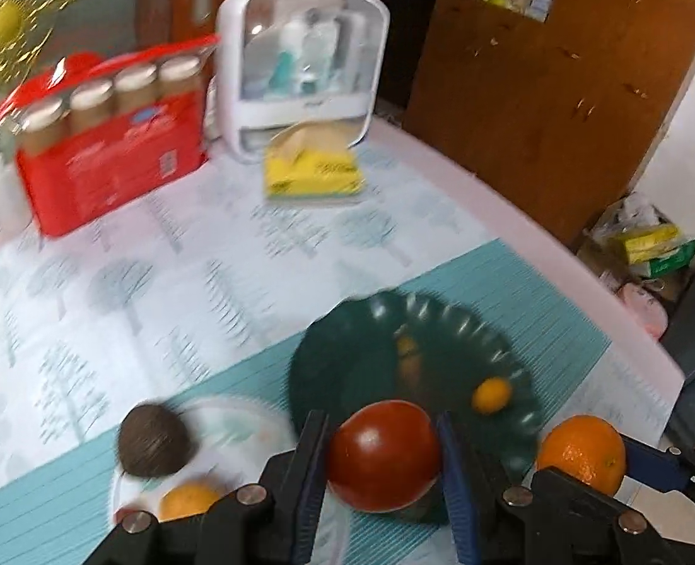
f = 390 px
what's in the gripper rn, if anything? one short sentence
The gripper is holding a red tomato.
I want to know how far the yellow tissue box near [315, 172] is from the camera. Give it in cm. No need to be exact. Digits only.
50
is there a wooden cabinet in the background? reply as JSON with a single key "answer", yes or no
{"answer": "yes"}
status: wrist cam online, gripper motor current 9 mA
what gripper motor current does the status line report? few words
9 mA
Camera distance of the dark green scalloped bowl near [356, 339], in cm? No need to be exact. Digits only.
37
what depth is the red tomato near [385, 456] at
Give it in cm. No need to be exact. Digits only.
10
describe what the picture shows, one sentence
A black gripper holds a red tomato over a dark green scalloped dish on a table with a tree-patterned cloth, with other produce, a red pack of jars and a yellow tissue pack nearby.
